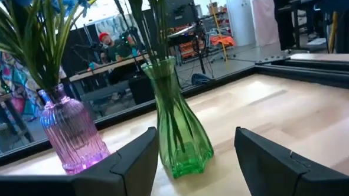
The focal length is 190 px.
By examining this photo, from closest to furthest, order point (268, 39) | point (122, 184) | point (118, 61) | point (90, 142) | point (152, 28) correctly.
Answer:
point (122, 184)
point (152, 28)
point (90, 142)
point (118, 61)
point (268, 39)

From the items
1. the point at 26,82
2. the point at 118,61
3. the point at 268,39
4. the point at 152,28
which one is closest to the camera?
the point at 152,28

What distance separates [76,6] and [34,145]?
32.9 centimetres

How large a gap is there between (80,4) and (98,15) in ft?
13.851

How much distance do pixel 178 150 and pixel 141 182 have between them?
142 mm

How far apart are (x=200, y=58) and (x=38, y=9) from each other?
3.238m

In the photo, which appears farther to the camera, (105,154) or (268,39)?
(268,39)

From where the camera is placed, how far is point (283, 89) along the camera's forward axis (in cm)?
35.3

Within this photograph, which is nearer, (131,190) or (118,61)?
(131,190)

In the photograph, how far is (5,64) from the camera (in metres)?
3.944

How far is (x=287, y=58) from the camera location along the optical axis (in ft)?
1.522

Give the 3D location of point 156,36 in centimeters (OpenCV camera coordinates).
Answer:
(-1.7, -5.8, 18.3)

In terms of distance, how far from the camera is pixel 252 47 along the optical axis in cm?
521.3

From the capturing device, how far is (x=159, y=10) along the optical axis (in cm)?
17.7

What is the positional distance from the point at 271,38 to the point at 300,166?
5.785 meters

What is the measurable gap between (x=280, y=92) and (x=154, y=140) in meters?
0.331

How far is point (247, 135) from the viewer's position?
9.1 cm

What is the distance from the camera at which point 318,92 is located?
305mm

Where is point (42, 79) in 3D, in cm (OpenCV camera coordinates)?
(-16.6, -2.4, 24.4)

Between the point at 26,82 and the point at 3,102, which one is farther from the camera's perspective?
the point at 26,82

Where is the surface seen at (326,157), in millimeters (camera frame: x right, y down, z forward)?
(148, 58, 178)

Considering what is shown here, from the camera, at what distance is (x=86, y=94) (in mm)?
2783

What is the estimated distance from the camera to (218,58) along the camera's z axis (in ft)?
15.697
